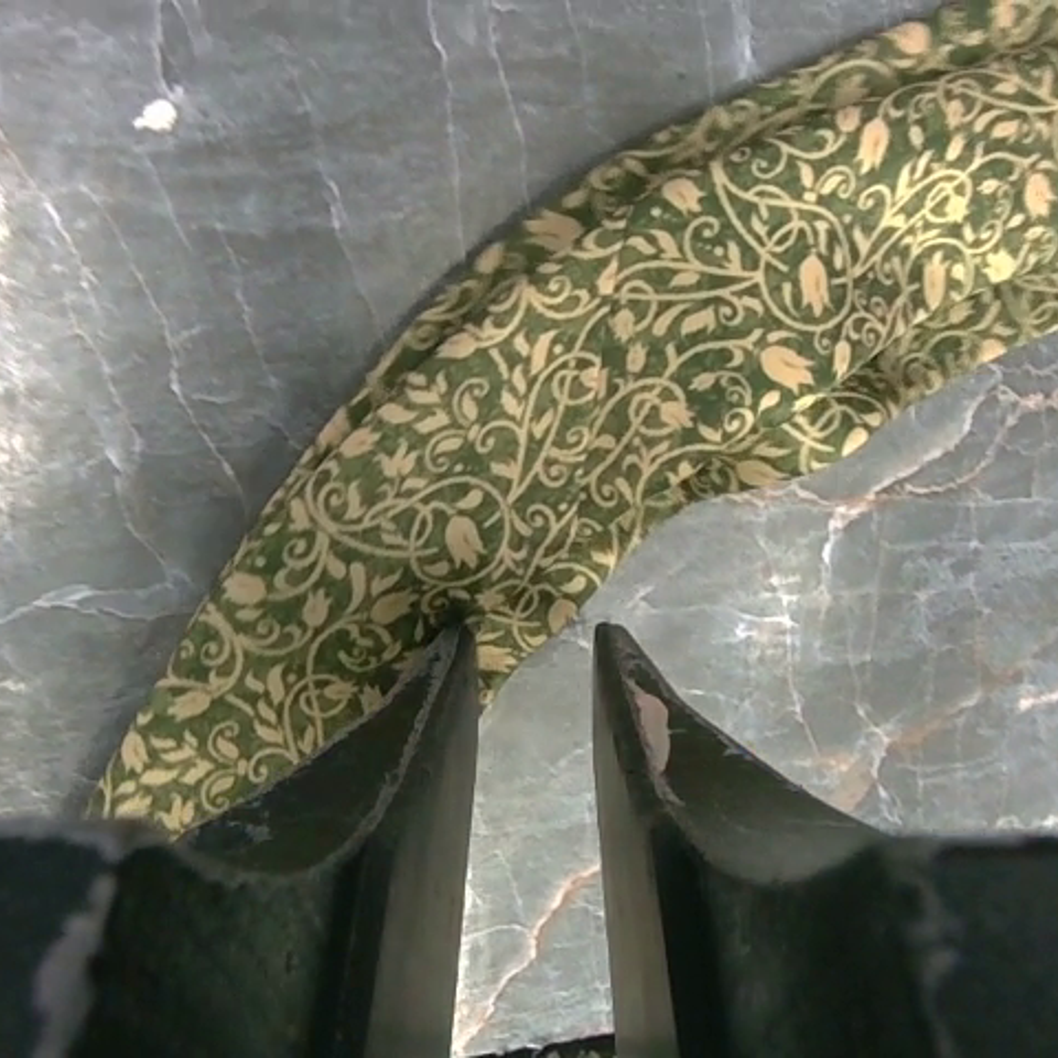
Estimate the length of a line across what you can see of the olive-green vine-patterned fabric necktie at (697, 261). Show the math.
Real span ≈ 5.6 cm
Edge pixels: (635, 148), (812, 470)
Span in pixels = sqrt((812 - 635)^2 + (470 - 148)^2) = 367 px
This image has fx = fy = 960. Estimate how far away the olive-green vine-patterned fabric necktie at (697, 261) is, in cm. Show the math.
Distance = focal length * real span / span in pixels = 960 * 5.6 / 367 = 14.6 cm
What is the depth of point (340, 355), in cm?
13.3
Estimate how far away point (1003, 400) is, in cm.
17.2
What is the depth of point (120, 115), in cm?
11.6
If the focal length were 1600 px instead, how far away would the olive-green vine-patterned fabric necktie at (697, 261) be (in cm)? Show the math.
Distance = focal length * real span / span in pixels = 1600 * 5.6 / 367 = 24.4 cm
